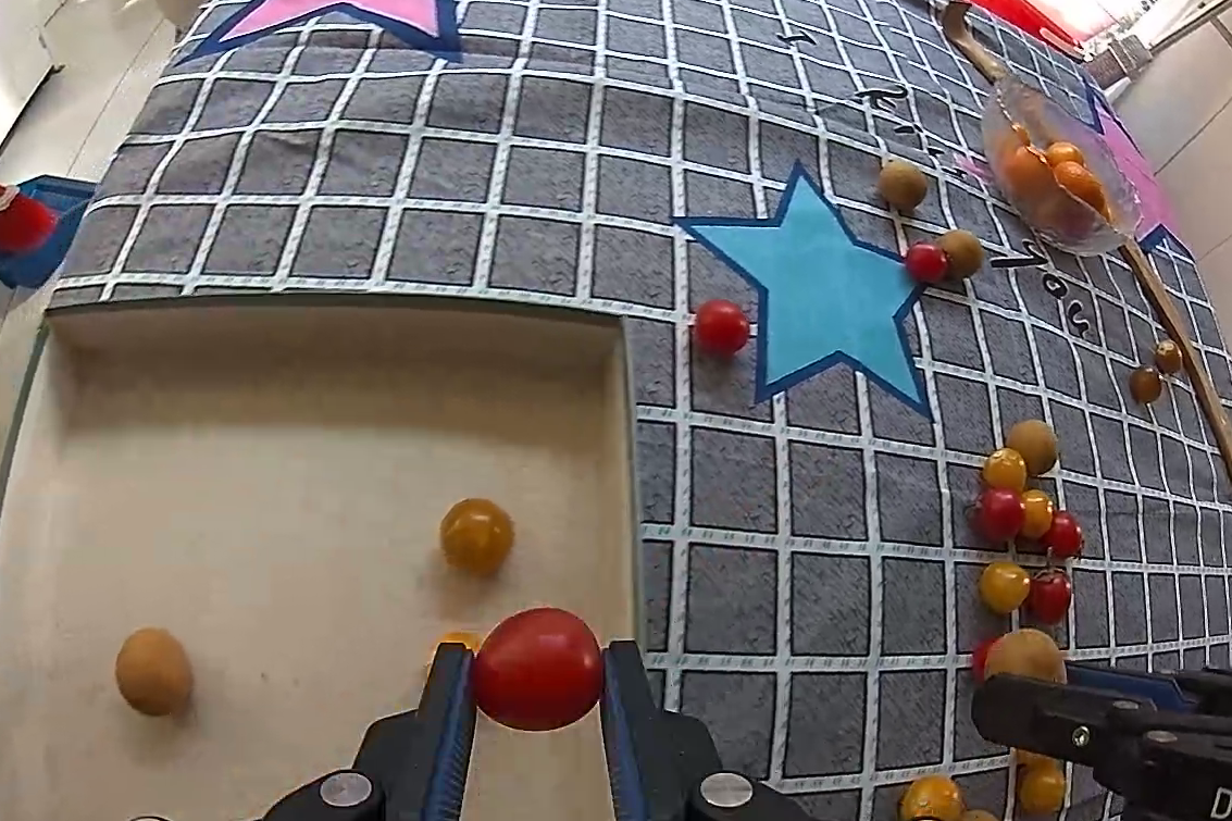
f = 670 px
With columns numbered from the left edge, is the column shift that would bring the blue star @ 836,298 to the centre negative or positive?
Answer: negative
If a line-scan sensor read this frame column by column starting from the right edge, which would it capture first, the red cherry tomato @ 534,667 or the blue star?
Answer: the blue star
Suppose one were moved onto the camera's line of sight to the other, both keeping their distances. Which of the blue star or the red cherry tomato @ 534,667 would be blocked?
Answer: the blue star
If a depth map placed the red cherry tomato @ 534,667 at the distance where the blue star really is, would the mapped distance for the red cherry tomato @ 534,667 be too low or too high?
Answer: too high
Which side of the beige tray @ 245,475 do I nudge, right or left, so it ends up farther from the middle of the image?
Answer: right
